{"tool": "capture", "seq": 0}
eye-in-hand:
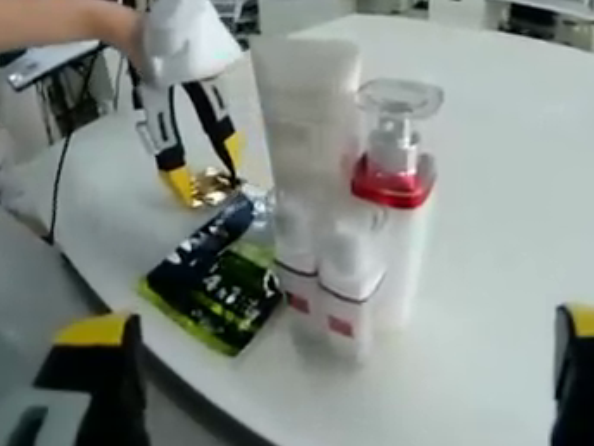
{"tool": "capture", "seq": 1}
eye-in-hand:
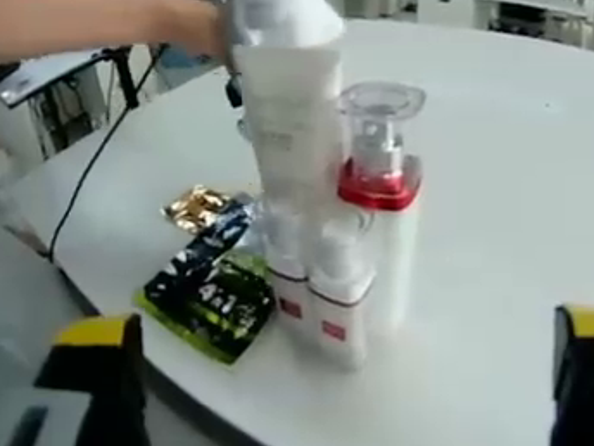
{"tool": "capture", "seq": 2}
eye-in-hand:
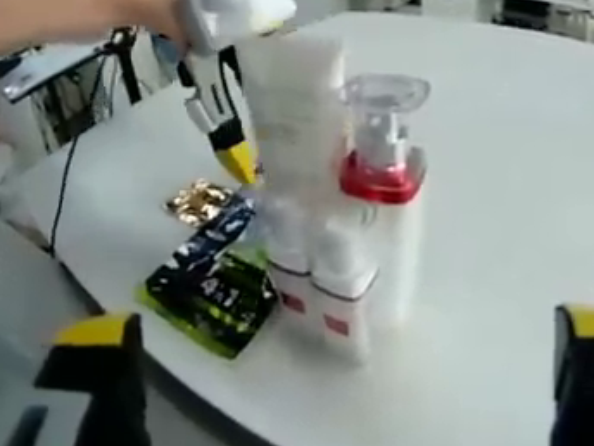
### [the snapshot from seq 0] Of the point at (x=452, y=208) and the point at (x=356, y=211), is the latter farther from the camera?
No

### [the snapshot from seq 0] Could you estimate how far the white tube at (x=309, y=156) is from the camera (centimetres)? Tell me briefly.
Depth: 18 cm.

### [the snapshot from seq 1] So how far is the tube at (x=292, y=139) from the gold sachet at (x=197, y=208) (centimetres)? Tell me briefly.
Around 23 cm.

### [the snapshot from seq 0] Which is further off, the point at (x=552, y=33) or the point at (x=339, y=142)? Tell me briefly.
My answer is the point at (x=552, y=33).

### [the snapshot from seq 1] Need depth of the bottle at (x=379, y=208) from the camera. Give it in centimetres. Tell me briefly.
Approximately 16 cm.

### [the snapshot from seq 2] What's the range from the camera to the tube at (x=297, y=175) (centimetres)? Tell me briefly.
The depth is 18 cm.

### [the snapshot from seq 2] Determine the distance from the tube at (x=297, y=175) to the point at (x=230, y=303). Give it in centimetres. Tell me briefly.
They're about 13 cm apart.

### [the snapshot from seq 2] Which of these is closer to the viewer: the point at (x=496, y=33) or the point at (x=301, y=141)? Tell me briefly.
The point at (x=301, y=141) is closer.

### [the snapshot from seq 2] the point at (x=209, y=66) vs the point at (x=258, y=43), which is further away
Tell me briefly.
The point at (x=209, y=66) is more distant.

